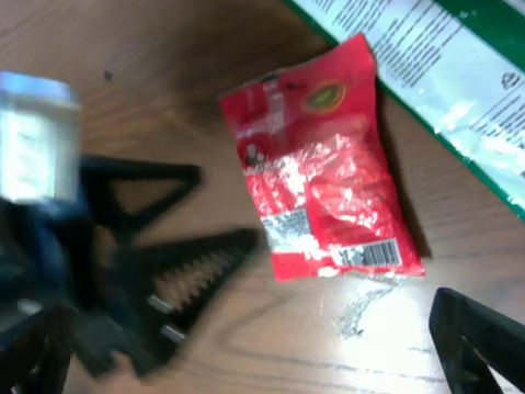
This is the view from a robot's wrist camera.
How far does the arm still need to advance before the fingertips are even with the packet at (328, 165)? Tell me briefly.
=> The packet at (328, 165) is 0.156 meters ahead.
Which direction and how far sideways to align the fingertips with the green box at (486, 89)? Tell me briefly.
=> It's 0.136 meters right.
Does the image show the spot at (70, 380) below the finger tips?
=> Yep.
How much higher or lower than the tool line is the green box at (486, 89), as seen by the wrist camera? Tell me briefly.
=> That's 0.043 meters up, gripper frame.
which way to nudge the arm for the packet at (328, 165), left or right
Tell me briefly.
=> My answer: right.
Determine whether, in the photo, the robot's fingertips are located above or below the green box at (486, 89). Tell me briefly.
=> The robot's fingertips appear below the green box at (486, 89) in the photo.
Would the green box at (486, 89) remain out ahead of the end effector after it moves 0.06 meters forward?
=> yep
